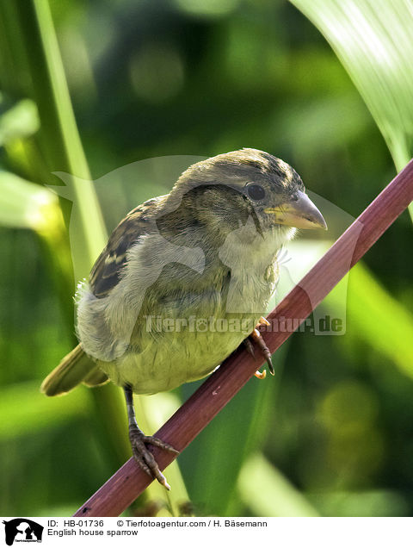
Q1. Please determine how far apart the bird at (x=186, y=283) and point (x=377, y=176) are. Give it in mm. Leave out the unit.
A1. 68

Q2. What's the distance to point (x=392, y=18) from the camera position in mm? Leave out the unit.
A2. 218

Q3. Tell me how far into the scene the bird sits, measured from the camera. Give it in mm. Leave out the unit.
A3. 252

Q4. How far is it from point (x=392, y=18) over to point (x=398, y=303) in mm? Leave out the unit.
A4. 89

